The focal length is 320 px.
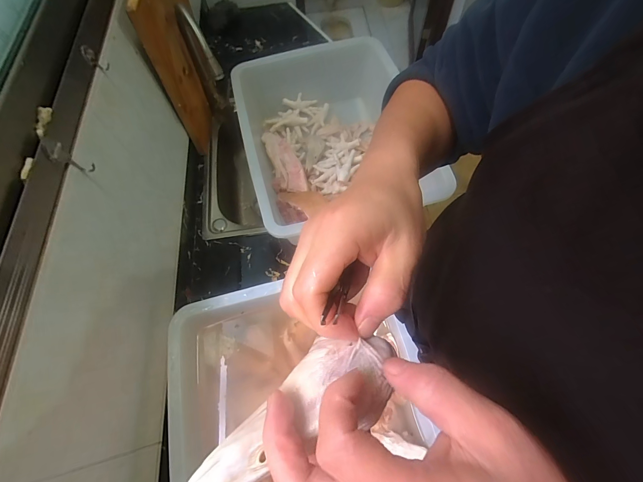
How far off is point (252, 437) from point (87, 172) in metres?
0.41

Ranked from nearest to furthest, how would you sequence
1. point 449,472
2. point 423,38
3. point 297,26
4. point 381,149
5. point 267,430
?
point 449,472 → point 267,430 → point 381,149 → point 297,26 → point 423,38

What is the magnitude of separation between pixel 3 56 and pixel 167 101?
357 mm

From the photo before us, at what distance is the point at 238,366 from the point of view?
55.5cm

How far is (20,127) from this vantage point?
1.137ft

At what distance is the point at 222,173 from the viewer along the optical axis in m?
0.97

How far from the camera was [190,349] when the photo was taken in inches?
20.67

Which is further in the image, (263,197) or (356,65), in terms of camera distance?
(356,65)

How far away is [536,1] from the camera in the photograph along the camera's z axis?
0.674 feet

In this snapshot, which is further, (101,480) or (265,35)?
(265,35)

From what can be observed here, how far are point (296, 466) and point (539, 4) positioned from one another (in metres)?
0.30

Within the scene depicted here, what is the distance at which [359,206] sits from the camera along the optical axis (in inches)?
6.94

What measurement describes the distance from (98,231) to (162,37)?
0.43 metres

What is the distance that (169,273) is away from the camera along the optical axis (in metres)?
0.61

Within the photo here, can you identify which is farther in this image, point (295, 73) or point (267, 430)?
point (295, 73)

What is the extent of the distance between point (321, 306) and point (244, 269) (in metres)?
0.58

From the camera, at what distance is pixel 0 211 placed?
0.31 m

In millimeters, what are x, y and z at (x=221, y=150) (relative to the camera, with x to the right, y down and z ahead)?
(-298, -269, 946)

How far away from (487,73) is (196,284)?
0.65 metres

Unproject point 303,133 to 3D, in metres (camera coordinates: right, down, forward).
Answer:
(-0.048, -0.281, 0.826)

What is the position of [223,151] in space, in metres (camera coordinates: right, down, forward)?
(-0.294, -0.269, 0.951)

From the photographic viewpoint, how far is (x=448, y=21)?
105.6 centimetres

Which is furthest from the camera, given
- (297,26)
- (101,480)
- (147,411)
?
(297,26)
